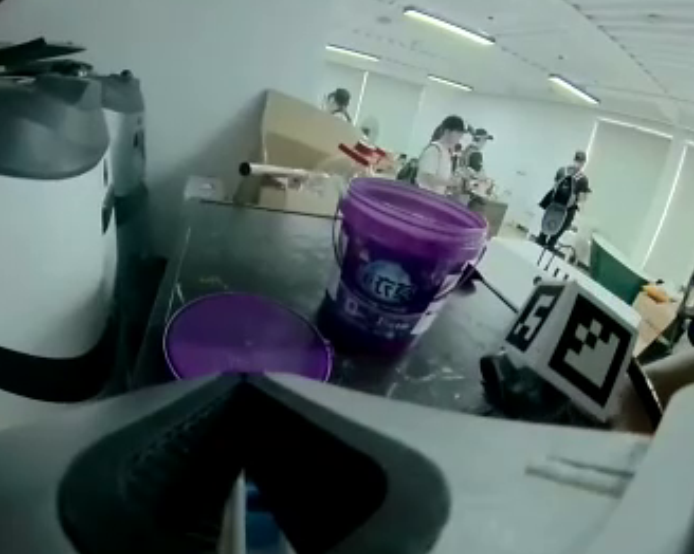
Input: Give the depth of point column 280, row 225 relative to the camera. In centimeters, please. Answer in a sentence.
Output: Looking through the camera, point column 280, row 225 is about 62.2 centimeters away.
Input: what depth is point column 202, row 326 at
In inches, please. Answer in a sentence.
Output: Point column 202, row 326 sits 12.1 inches from the camera.
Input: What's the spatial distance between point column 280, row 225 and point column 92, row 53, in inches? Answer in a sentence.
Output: Point column 280, row 225 and point column 92, row 53 are 50.8 inches apart.
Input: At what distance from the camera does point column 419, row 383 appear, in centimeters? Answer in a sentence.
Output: From the lens, point column 419, row 383 is about 36.3 centimeters away.
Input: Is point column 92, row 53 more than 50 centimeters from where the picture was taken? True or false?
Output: true
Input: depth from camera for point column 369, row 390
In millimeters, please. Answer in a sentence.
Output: From where the picture was taken, point column 369, row 390 is about 331 millimeters away.
